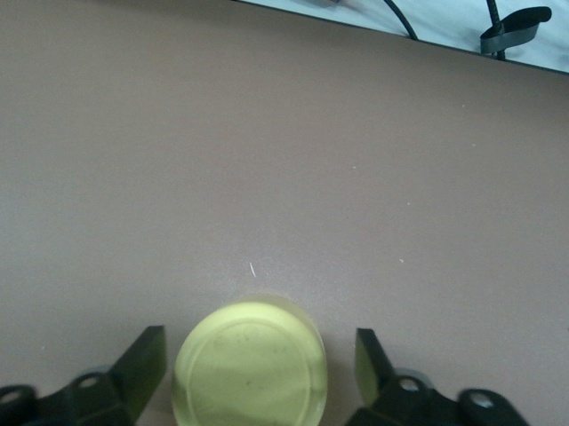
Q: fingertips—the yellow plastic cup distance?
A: 0.042 m
